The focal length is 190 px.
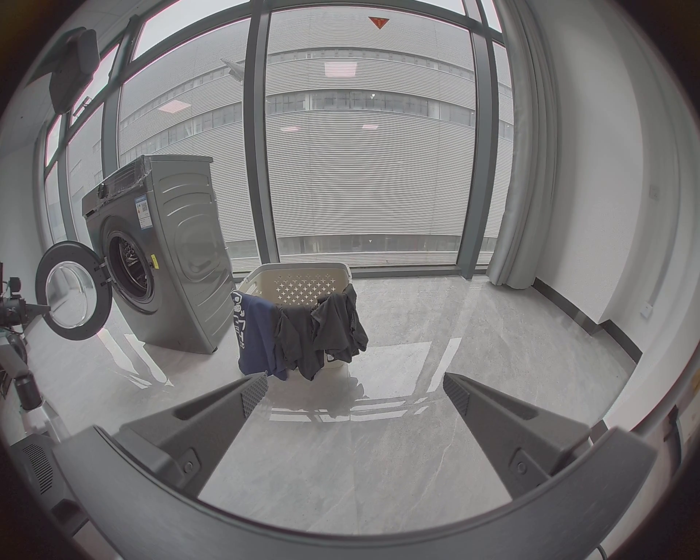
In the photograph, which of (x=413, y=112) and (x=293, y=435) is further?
(x=413, y=112)

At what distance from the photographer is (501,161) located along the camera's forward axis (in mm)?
1030

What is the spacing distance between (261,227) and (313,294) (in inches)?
24.17

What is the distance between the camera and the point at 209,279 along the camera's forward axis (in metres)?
0.738

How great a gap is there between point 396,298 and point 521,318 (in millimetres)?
825

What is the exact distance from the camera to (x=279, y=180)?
1.100 meters

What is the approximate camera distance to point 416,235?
4.436 feet

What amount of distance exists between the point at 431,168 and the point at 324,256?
98.4cm

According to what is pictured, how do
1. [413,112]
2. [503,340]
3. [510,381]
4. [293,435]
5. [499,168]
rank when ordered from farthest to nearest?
[499,168]
[413,112]
[503,340]
[510,381]
[293,435]

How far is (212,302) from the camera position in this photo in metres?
0.751

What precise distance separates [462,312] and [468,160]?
1076 mm

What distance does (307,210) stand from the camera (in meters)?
1.214

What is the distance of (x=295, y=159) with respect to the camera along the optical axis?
1047mm

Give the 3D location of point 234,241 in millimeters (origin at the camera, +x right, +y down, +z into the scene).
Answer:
(-846, -282, 1240)

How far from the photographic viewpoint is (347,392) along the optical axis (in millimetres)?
621

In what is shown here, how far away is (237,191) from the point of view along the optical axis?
1.075 metres

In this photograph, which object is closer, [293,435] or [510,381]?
[293,435]

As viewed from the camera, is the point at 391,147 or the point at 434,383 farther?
the point at 391,147

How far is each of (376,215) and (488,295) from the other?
0.982 metres

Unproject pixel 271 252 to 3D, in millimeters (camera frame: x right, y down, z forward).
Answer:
(-531, -187, 1219)

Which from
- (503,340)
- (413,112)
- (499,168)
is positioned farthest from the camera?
(499,168)

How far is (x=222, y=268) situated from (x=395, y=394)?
965 millimetres

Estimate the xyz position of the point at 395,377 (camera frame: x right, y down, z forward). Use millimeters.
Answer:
(175, 377, 670)
